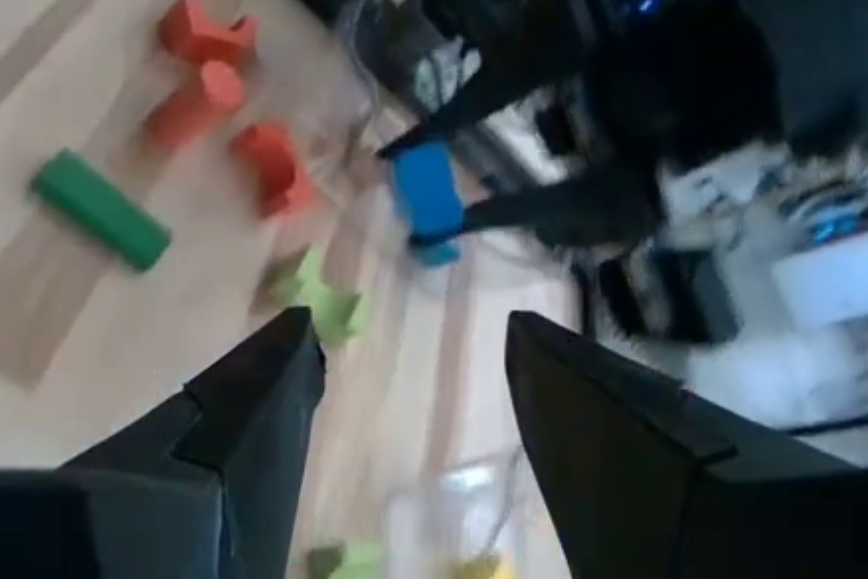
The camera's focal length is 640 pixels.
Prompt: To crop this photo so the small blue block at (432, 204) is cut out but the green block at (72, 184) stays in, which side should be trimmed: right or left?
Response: right

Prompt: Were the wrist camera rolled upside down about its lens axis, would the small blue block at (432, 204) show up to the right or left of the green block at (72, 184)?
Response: left

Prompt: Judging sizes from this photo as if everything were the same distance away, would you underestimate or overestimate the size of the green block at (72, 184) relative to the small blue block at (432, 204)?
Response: underestimate

